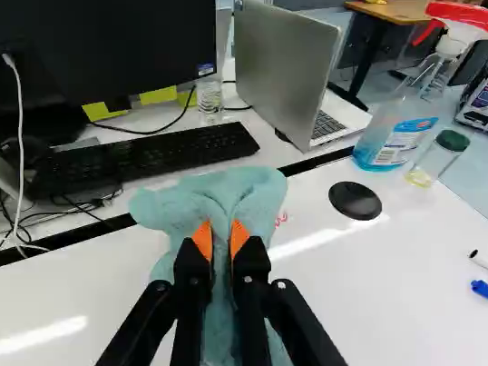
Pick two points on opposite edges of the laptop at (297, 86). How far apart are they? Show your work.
Actual size ≈ 28.0 cm
Opposite edges: (269, 6), (318, 144)
Size in the image = √((318 - 269)² + (144 - 6)²) = 146 px
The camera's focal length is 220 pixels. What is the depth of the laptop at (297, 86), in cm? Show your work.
Depth = focal length · actual size / size in the image = 220 · 28.0 / 146 = 42.2 cm
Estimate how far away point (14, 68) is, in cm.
29.9
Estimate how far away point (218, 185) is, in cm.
18.5
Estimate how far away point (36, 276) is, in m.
0.314
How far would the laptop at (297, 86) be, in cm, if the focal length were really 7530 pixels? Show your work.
Depth = focal length · actual size / size in the image = 7530 · 28.0 / 146 = 1444.1 cm
